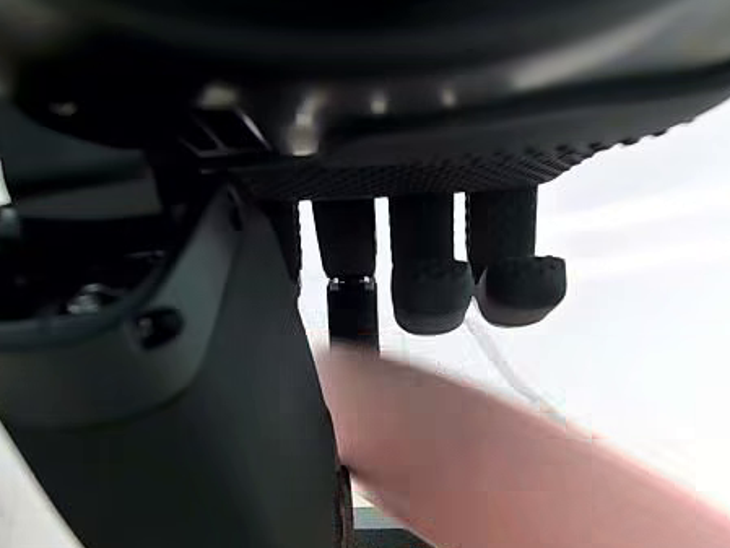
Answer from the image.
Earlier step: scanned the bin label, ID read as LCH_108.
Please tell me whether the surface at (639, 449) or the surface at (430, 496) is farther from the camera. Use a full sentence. Of the surface at (639, 449) and the surface at (430, 496), the more remote from the camera is the surface at (639, 449).
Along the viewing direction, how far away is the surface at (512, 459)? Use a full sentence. Relative to the camera, the surface at (512, 459) sits at a depth of 3.5 inches.
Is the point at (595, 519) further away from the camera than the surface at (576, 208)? No
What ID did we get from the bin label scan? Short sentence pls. The bin label ID was LCH_108.
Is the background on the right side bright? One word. Yes
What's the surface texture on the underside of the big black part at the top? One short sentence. It has a bumpy, dotted texture.
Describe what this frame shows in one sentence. A close-up of a dark robotic hand with its fingers hanging down, with a blurry pinkish object below and a bright white background.
